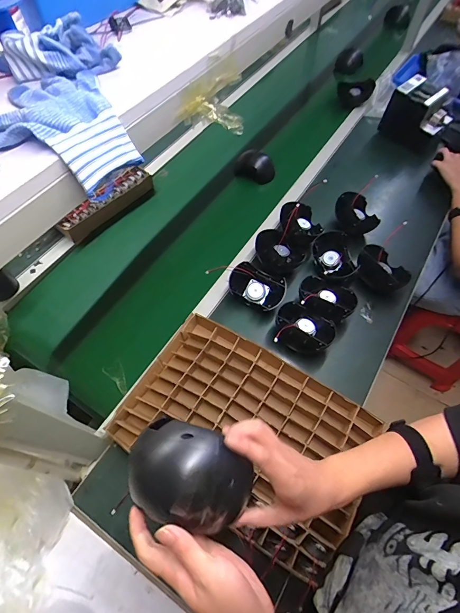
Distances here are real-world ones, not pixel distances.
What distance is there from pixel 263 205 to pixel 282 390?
2.273ft

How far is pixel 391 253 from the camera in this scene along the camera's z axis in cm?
120.3

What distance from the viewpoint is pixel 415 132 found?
3.480 ft

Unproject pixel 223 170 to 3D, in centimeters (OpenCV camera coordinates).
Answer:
(-1.9, -42.8, 104.3)

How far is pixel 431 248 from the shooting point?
112.8 cm

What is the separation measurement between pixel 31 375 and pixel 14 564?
11.84 inches

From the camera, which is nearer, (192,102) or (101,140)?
(101,140)

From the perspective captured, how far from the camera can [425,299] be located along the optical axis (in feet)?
3.60

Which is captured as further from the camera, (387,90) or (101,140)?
(387,90)

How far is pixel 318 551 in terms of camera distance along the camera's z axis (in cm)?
54.2

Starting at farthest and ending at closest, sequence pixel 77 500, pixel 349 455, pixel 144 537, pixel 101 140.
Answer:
1. pixel 77 500
2. pixel 349 455
3. pixel 101 140
4. pixel 144 537

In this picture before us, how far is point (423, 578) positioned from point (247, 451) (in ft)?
0.58

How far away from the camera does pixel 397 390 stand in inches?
55.66

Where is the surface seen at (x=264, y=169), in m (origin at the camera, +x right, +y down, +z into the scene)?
(0.107, -0.428, 1.036)

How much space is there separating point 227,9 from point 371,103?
90.3cm

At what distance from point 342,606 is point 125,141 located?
1.807 ft

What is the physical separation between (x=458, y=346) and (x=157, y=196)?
4.669ft

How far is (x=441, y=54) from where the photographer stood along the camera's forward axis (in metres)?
1.10

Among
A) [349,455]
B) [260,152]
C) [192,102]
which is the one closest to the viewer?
[349,455]

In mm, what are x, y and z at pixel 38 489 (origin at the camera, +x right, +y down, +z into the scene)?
(-290, 277, 502)

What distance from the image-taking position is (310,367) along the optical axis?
30.96 inches

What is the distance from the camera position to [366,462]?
1.265 ft

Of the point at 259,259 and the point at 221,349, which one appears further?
the point at 259,259
